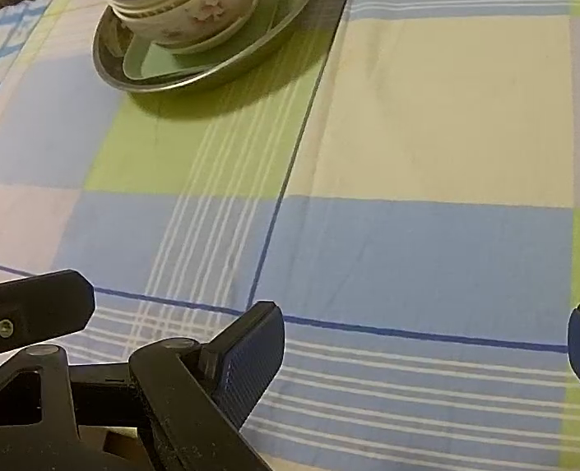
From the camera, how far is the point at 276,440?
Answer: 30cm
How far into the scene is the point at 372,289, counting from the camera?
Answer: 31cm
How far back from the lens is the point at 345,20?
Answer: 42cm
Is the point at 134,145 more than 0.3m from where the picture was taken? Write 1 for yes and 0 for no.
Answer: 1
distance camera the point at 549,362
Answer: 26cm
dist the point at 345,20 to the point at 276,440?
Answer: 29cm
